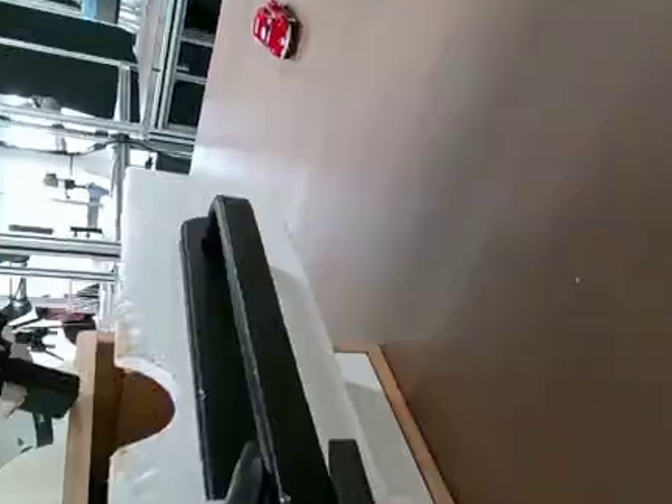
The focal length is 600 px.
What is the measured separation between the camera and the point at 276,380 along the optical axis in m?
0.163

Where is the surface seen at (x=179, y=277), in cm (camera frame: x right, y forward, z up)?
(-6.5, 25.0, -1.1)

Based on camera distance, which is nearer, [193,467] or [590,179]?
[193,467]

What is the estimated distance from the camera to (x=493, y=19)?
34.8 centimetres

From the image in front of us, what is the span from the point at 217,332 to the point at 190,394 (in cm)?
2.3

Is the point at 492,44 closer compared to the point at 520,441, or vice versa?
the point at 520,441

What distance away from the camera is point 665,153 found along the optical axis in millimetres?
235

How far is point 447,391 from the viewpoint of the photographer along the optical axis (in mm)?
359

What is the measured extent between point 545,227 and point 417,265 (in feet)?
0.402

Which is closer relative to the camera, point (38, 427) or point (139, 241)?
point (139, 241)

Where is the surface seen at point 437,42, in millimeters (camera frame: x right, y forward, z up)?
(69, 405, 141)

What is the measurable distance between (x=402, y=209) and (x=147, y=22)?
6.655 ft

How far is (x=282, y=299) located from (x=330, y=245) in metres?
0.307

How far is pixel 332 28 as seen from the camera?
23.50 inches

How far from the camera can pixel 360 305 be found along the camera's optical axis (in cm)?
48.3

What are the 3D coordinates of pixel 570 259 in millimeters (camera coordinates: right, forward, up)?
(108, 277, -3)

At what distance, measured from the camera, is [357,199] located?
508mm

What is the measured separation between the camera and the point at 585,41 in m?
0.280

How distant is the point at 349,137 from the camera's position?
1.753 ft

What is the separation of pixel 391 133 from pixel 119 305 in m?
0.282

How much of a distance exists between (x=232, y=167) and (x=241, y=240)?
30.45 inches

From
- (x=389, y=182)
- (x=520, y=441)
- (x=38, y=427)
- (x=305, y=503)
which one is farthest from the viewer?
(x=38, y=427)

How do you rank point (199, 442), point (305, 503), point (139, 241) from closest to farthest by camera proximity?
point (305, 503) → point (199, 442) → point (139, 241)
